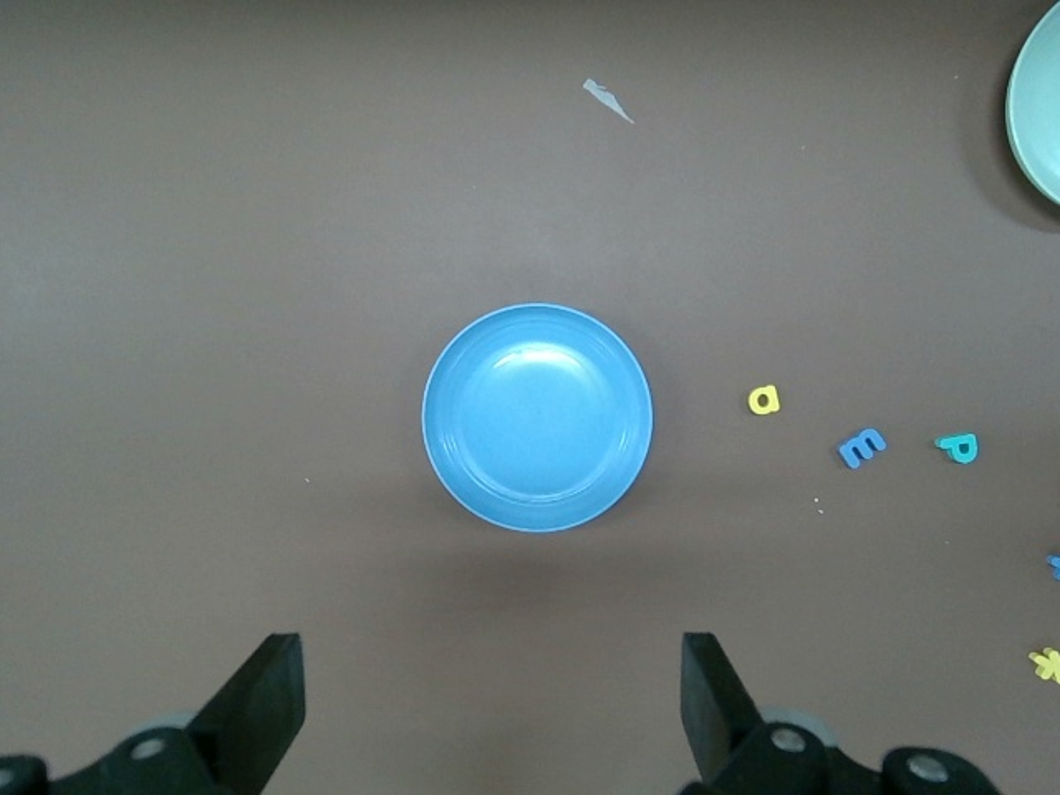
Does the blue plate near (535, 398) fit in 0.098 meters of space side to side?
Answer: No.
